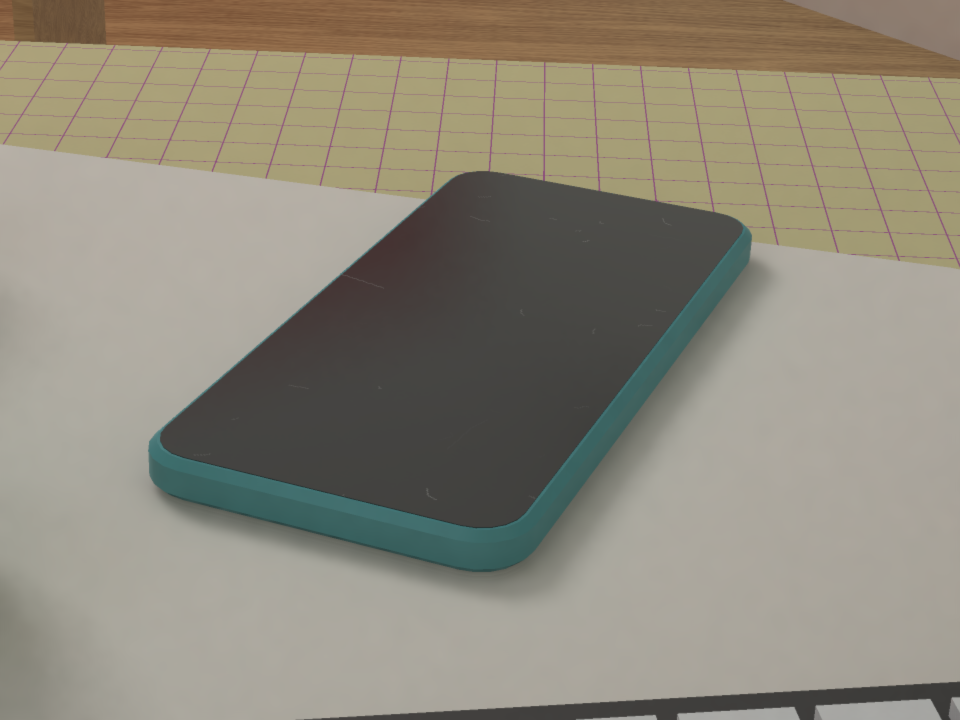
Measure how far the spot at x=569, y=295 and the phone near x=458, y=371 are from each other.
0.040 m.
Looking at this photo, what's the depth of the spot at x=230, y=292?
0.431 m.
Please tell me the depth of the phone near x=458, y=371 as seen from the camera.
0.385 m.
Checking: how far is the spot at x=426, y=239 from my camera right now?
0.438 m.
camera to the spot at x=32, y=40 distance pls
1.739 m.
